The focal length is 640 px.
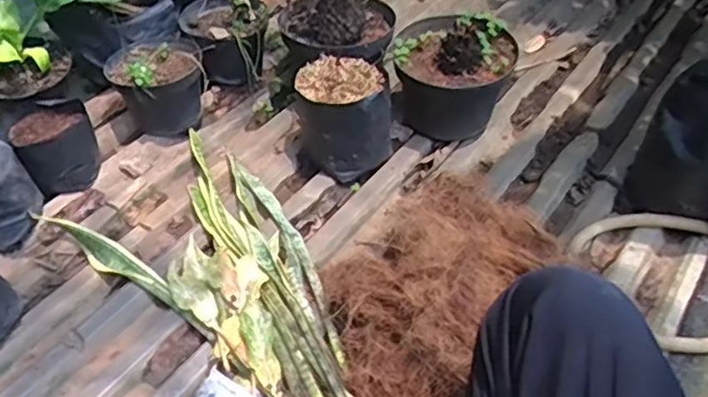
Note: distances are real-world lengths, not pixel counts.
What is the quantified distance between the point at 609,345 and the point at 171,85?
897 mm

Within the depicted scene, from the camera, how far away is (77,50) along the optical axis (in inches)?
46.89

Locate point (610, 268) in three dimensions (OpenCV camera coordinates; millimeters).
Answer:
(385, 106, 981)

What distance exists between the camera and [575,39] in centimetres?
142.4

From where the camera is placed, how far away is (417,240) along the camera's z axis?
2.655 ft

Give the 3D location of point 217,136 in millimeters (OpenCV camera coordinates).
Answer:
(-257, -116, 1209)

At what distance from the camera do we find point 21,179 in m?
0.960

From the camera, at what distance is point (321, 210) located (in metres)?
1.054

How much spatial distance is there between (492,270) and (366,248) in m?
0.279

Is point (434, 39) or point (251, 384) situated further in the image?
point (434, 39)

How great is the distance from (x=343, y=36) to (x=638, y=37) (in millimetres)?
717

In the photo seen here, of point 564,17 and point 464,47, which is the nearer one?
point 464,47

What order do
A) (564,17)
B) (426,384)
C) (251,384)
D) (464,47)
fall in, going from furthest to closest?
(564,17)
(464,47)
(251,384)
(426,384)

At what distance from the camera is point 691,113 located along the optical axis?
941 mm

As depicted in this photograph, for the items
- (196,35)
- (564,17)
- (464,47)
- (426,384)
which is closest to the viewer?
(426,384)

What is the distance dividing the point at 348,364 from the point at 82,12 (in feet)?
2.664

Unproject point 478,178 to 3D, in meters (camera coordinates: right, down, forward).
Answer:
(0.178, -0.028, 0.930)

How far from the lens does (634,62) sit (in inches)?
54.63

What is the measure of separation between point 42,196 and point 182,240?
0.241 meters

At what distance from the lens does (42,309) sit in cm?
91.5

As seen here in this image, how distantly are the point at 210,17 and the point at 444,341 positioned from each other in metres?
0.856

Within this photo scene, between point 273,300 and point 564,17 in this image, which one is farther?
point 564,17

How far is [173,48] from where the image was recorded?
117.8 cm
